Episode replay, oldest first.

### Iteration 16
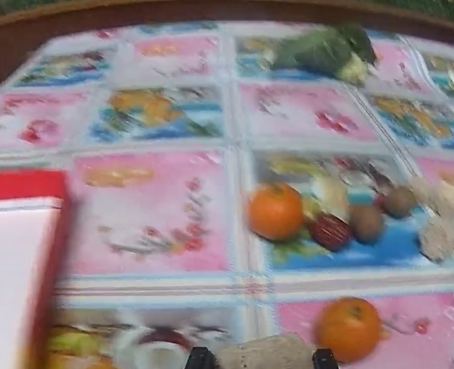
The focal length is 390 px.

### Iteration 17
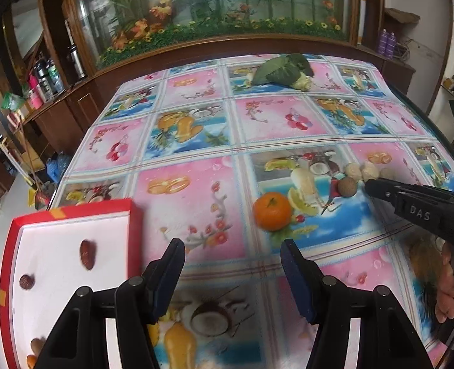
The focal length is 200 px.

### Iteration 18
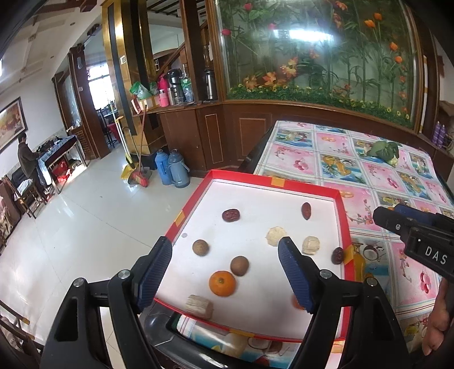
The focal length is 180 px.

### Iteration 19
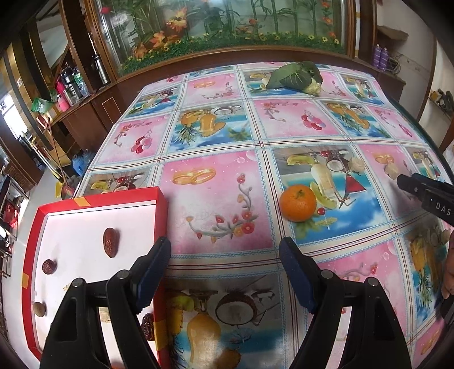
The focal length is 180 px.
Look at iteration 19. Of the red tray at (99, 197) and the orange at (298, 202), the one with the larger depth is the red tray.
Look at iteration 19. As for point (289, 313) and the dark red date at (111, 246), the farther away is the dark red date at (111, 246).
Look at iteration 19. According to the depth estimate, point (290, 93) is 319 millimetres from the camera.
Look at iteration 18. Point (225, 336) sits 152 millimetres from the camera.
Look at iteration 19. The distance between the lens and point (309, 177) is 187 millimetres.
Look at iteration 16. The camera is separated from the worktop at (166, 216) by 254 millimetres.
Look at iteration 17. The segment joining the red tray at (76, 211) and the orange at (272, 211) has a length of 220 millimetres.
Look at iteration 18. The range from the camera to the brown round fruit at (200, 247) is 227 millimetres.
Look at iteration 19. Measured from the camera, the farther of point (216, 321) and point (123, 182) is point (123, 182).
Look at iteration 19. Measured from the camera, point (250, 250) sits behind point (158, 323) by 52 millimetres.
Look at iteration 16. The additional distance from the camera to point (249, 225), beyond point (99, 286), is 42 millimetres.
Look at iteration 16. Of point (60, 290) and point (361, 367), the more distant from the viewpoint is point (60, 290).
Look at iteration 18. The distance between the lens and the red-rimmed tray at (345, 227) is 228 millimetres.
